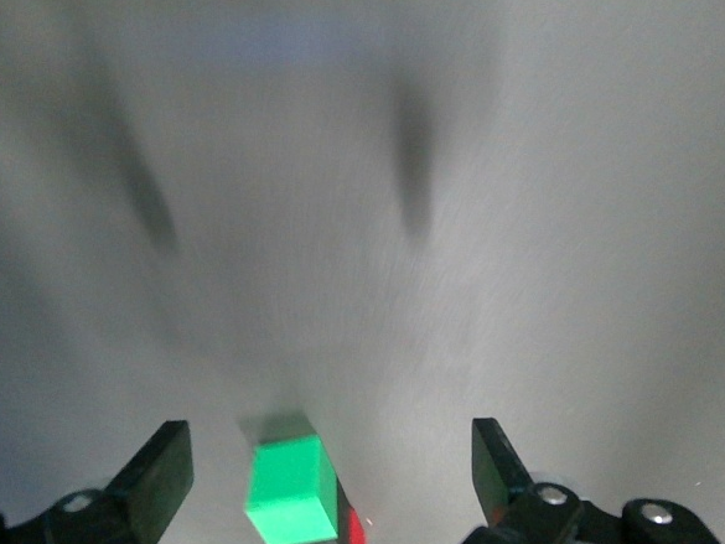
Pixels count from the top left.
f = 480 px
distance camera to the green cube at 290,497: 8.3 inches
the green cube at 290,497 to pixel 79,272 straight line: 5.1 inches
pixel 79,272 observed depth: 7.4 inches
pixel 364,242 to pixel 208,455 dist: 6.1 inches
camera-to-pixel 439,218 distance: 6.9 inches
